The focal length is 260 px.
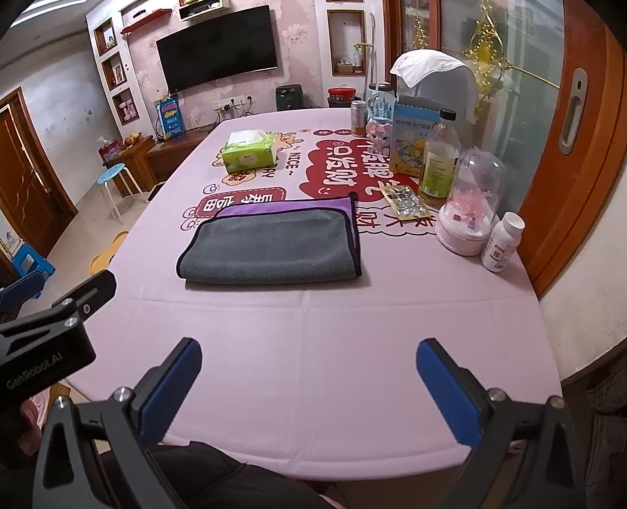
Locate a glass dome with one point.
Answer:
(472, 203)

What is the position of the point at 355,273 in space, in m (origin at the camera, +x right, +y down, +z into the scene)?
(0.061, 0.028, 0.369)

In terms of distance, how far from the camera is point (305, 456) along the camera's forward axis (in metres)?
0.222

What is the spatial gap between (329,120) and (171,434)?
101.0 centimetres

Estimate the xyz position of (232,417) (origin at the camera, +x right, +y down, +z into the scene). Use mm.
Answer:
(-100, 201, 257)

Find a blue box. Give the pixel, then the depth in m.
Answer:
(412, 137), 0.498 m

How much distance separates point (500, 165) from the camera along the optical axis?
29.8cm

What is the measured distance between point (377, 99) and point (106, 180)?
217.4 centimetres

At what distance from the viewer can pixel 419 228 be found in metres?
0.450

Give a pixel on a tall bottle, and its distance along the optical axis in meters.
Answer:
[439, 157], 0.412 meters

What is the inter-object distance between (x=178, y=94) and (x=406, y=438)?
2904mm

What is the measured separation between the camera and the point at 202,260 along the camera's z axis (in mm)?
403

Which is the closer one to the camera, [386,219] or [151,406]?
[151,406]

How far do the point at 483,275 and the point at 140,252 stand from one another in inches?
26.90

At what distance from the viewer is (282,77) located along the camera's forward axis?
6.121 feet

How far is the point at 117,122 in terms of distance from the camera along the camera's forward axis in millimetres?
1950

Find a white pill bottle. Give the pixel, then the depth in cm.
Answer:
(501,240), 32.4 cm

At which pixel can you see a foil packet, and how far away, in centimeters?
(405, 201), 49.2 centimeters

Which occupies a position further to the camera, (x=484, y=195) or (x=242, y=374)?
(x=484, y=195)

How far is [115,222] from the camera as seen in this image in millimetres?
1934

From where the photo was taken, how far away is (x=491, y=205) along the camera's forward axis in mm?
342

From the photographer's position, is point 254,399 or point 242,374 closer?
point 254,399
